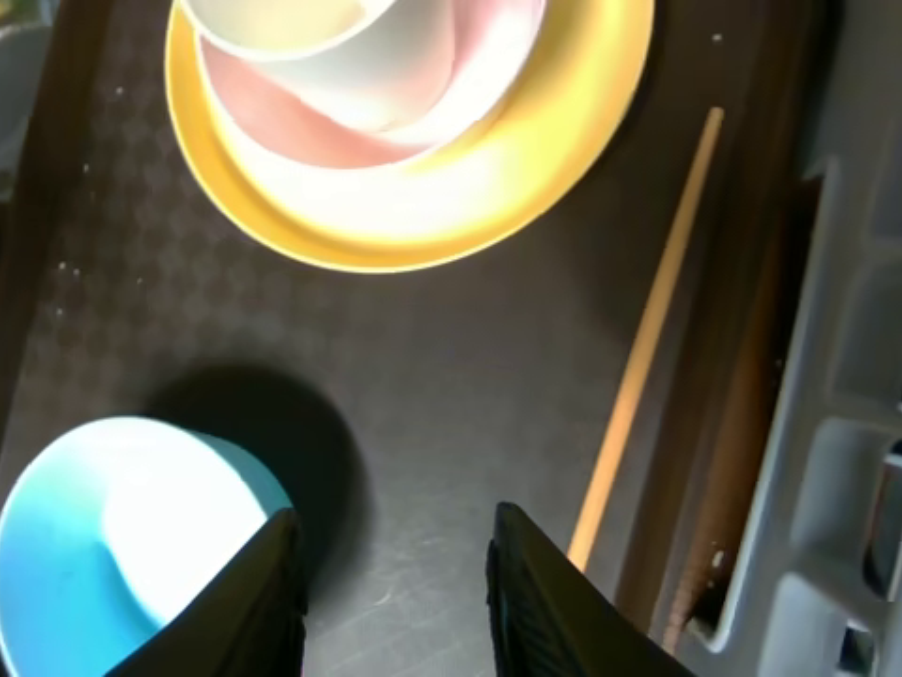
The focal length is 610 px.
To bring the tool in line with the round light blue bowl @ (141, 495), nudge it left.
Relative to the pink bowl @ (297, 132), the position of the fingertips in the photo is lower.
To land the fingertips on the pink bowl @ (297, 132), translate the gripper 31 millimeters to the left, 48 millimeters up and 149 millimeters forward.
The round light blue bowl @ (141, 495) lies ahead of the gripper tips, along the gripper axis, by 132 millimeters.
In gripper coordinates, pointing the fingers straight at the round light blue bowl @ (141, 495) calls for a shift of 103 millimeters to the left and 96 millimeters down.
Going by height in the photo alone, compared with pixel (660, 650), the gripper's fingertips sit higher.
